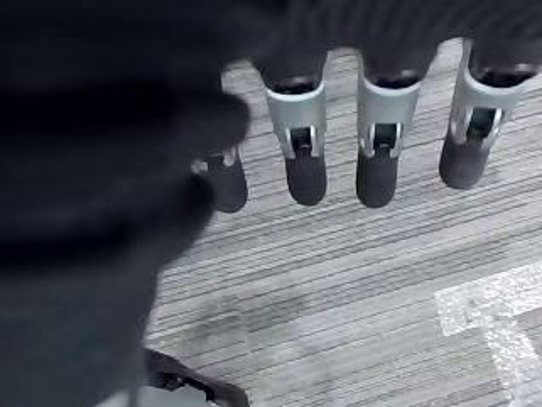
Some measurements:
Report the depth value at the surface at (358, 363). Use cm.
Somewhere near 57.0 cm.
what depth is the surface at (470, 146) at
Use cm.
The surface at (470, 146) sits about 16.6 cm away.
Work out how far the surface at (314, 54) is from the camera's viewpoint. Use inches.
Roughly 4.4 in from the viewpoint.
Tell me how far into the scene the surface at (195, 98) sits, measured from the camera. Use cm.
7.2 cm, roughly.
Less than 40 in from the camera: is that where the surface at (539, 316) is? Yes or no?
Yes.
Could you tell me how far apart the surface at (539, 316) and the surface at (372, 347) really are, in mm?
~199 mm
